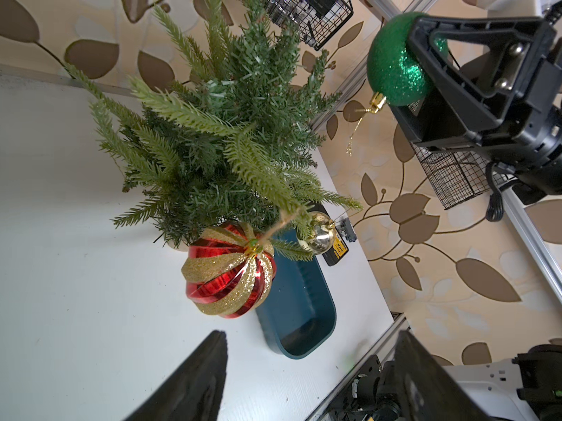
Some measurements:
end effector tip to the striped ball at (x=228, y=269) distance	4 inches.
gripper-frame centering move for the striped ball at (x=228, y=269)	2 inches to the left / 1 inch down.
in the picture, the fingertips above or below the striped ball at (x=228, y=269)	Below.
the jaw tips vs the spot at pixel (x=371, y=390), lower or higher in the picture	Higher.
